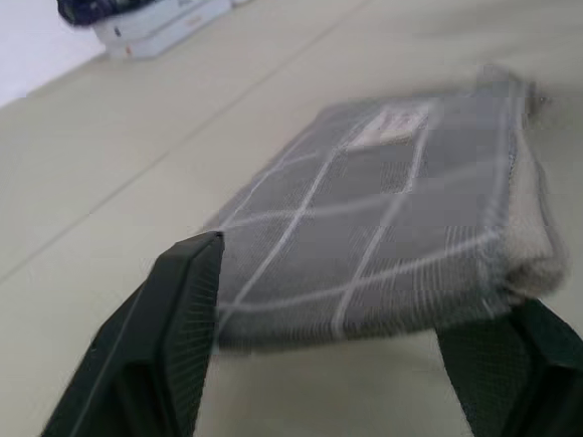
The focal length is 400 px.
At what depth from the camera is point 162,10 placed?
0.502 metres

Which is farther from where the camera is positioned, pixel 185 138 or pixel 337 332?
pixel 185 138

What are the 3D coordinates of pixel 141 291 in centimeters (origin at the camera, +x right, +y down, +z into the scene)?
(-2.6, 1.3, 7.0)

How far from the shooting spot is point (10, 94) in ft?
1.759

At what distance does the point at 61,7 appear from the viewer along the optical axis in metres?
0.467

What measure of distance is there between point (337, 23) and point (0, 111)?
0.457 metres

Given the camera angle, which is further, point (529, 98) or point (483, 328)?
point (529, 98)

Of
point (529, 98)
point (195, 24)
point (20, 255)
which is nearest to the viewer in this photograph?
point (529, 98)

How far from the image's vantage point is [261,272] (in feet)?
0.337

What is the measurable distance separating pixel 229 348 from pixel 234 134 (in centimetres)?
22.5

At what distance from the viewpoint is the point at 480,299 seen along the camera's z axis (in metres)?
0.071

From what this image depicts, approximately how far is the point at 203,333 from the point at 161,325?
0.016 m

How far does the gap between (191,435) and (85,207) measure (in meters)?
0.236

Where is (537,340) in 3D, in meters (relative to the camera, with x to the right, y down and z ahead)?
(0.039, 0.019, 0.064)

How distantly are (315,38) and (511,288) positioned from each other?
1.252ft

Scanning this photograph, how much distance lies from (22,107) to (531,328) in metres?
0.609

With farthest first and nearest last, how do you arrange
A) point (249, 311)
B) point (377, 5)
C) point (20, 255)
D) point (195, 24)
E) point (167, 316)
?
point (195, 24) > point (377, 5) > point (20, 255) > point (249, 311) > point (167, 316)

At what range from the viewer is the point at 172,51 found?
510mm

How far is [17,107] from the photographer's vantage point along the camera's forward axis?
512 mm

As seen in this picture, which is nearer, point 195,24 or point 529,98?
point 529,98

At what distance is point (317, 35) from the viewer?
40.3 centimetres

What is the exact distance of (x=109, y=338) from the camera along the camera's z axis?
0.064 meters

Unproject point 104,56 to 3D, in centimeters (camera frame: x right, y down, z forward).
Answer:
(-27.9, -24.1, 58.2)
